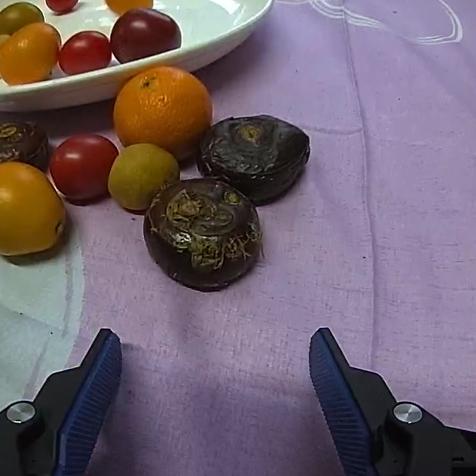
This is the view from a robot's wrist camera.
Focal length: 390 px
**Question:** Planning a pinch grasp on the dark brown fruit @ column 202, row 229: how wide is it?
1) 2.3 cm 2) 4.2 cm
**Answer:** 2) 4.2 cm

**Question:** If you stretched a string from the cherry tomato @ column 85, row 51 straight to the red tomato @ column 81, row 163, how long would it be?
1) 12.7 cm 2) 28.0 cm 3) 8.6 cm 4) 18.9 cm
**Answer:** 3) 8.6 cm

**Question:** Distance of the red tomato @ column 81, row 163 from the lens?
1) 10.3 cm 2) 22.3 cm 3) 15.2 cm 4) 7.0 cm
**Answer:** 3) 15.2 cm

